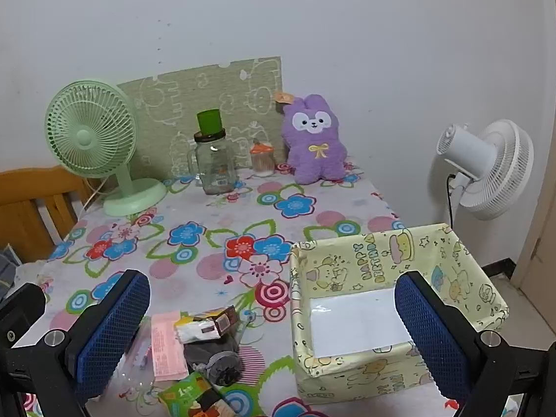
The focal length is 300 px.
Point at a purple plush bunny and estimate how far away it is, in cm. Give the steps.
Pixel: (310, 126)
Endpoints: (287, 144), (338, 134)
Size in pixels = √((338 - 287)² + (144 - 134)²) = 52 px
Actual size ≈ 12.0 cm
Depth = focal length × actual size / size in pixels = 300 × 12.0 / 52 = 69.2 cm
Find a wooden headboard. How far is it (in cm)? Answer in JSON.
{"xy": [17, 215], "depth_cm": 78.8}
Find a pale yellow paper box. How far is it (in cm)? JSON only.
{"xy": [348, 264], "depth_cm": 33.8}
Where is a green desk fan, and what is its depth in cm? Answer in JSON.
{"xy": [91, 122], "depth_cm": 51.2}
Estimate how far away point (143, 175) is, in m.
0.811
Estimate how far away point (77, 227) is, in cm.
62.0
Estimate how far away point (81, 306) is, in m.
0.389
